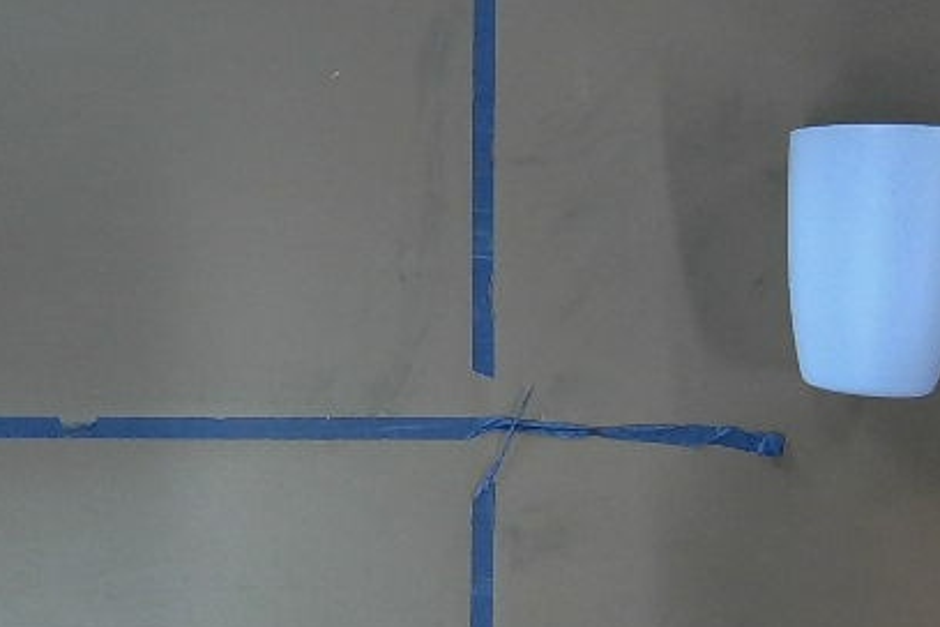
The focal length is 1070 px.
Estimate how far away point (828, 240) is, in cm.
42.8
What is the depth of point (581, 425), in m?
0.482
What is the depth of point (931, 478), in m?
0.485
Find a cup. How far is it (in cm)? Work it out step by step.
Location: (885, 194)
Endpoints: (890, 125), (890, 395)
Span in pixels = 395 − 125 = 270 px
Real span ≈ 10.5 cm
Distance = focal length × real span ÷ span in pixels = 1070 × 10.5 ÷ 270 = 41.6 cm
